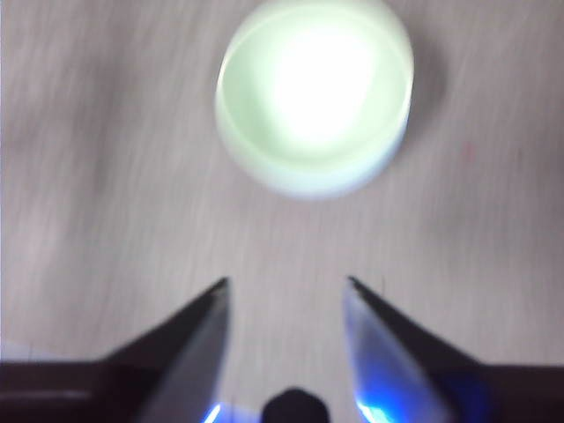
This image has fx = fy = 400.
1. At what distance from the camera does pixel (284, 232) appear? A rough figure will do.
14 in
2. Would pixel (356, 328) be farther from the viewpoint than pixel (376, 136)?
no
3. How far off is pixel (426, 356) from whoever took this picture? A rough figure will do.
3 in
